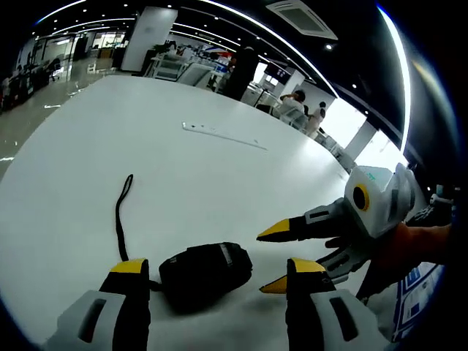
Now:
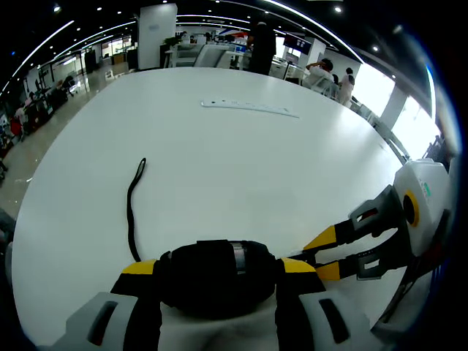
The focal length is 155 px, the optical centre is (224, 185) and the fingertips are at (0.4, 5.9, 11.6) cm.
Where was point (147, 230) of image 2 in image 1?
[136, 241]
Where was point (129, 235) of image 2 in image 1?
[119, 245]
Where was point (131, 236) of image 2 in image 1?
[121, 247]
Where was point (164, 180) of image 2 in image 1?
[150, 199]
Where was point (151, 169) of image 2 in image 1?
[137, 185]
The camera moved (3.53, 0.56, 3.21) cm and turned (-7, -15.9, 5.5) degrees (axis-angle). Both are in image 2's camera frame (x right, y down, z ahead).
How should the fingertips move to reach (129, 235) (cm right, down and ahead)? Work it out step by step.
Same point in image 1: (119, 245)
Lens distortion: large, but it has little effect on this depth
Without the rotation = (119, 245) rotated by (7, 15.9, -5.5) degrees = (180, 224)
Shift in x = 180 - 129 = 51 px
Pixels from centre = 180 - 224 = -44 px
Depth = (focal length · move right - pixels from centre · move ahead) / shift = (155 · 3.53 - (-44) · 3.21) / 51 = (547.15 - (-141.24)) / 51 = 688.39 / 51 = 13.5 cm
Right of the camera ≈ -10.1 cm
Down from the camera ≈ 5.2 cm
Offset = (right, down, depth) - fingertips = (-10.1, 5.2, 13.5) - (0.4, 5.9, 11.6) = (-10.5, -0.7, 1.9) cm
Would the fingertips close on that exact spot? no
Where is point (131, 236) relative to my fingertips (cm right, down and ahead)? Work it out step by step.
Same point in image 1: (121, 247)
Lens distortion: large, but it has little effect on this depth
Without the rotation = (121, 247) rotated by (7, 15.9, -5.5) degrees = (181, 226)
Shift in x = 181 - 131 = 50 px
Pixels from centre = 181 - 224 = -43 px
Depth = (focal length · move right - pixels from centre · move ahead) / shift = (155 · 3.53 - (-43) · 3.21) / 50 = (547.15 - (-138.03)) / 50 = 685.18 / 50 = 13.7 cm
Right of the camera ≈ -10.0 cm
Down from the camera ≈ 5.4 cm
Offset = (right, down, depth) - fingertips = (-10.0, 5.4, 13.7) - (0.4, 5.9, 11.6) = (-10.4, -0.5, 2.1) cm
Would the fingertips close on that exact spot? no
